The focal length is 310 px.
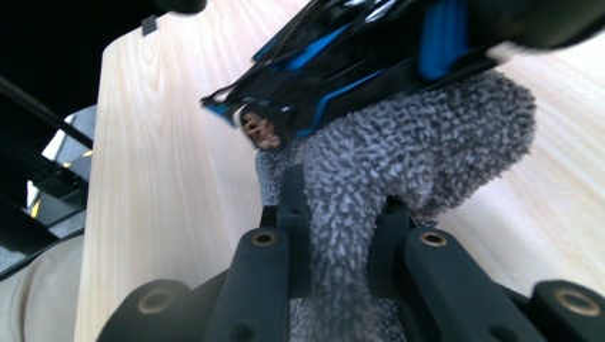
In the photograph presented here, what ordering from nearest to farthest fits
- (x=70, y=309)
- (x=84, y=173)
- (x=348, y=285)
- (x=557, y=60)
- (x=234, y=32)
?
1. (x=348, y=285)
2. (x=557, y=60)
3. (x=70, y=309)
4. (x=234, y=32)
5. (x=84, y=173)

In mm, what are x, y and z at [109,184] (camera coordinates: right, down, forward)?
(-160, 11, 256)

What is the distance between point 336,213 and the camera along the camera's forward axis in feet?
0.248

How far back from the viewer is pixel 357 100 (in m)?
0.082

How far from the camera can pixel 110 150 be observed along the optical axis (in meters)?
0.282

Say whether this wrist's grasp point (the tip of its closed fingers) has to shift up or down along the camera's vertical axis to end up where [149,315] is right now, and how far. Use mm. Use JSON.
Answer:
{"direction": "down", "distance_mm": 17}

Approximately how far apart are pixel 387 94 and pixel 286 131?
3.8cm

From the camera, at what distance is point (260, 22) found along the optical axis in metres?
0.331

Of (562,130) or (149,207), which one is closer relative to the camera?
(562,130)

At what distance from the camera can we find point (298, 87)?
101mm

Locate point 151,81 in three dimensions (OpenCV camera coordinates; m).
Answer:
(-0.159, -0.096, 0.329)

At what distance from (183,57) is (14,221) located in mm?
293

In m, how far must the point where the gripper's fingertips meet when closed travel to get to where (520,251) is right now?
0.103

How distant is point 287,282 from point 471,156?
55 mm

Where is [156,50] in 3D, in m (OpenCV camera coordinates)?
(-0.172, -0.144, 0.366)

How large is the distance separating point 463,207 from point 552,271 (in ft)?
0.148

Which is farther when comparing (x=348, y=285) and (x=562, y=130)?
(x=562, y=130)

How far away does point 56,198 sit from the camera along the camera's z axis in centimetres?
138.9

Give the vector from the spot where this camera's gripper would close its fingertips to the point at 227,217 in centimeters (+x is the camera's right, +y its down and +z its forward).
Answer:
(-5.7, 2.2, 9.1)

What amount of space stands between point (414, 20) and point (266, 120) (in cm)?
5.5

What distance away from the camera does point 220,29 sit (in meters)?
0.348

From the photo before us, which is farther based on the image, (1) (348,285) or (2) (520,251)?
(2) (520,251)

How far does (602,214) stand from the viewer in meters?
0.143

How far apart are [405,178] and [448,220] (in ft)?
0.337

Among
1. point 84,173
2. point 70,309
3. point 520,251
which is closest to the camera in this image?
point 520,251

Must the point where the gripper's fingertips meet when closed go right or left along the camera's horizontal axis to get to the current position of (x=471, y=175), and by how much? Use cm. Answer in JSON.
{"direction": "right", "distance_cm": 3.6}

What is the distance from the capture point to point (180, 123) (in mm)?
274
